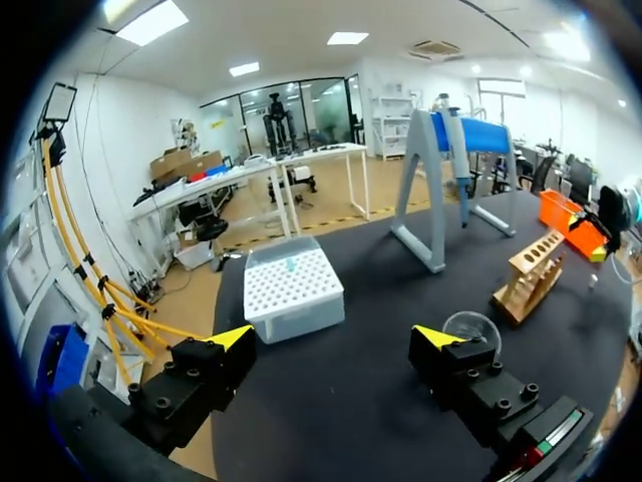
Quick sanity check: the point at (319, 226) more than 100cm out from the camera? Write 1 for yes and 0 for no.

1

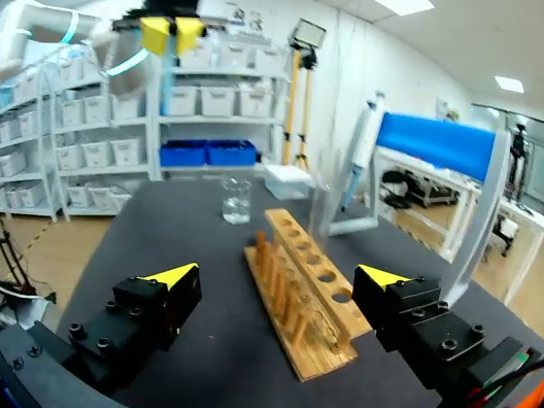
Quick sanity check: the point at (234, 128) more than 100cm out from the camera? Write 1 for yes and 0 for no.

1

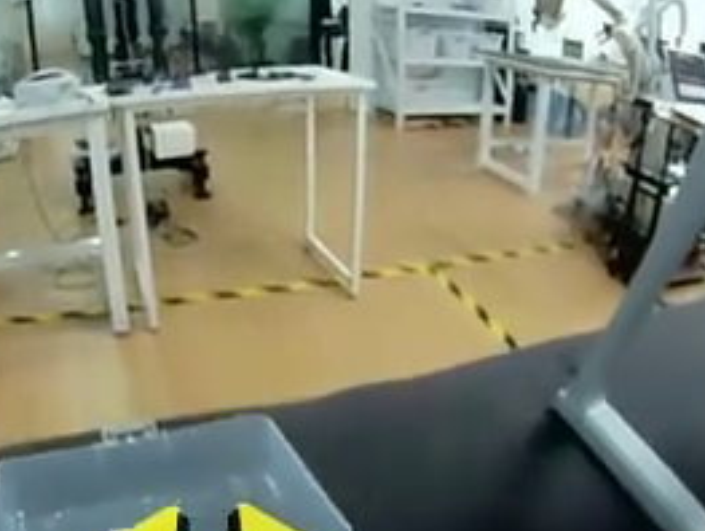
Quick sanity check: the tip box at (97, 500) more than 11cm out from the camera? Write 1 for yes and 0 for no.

1

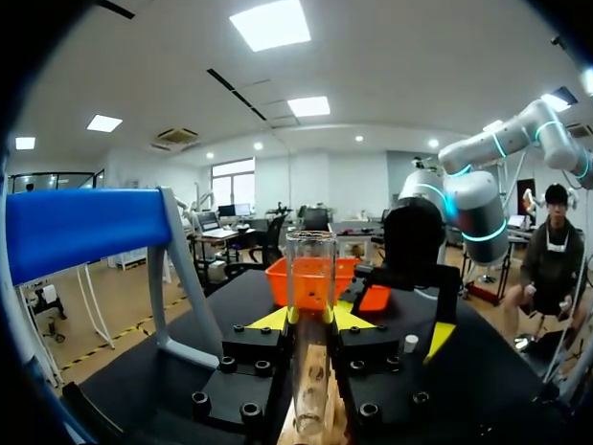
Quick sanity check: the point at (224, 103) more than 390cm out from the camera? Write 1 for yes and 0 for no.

0

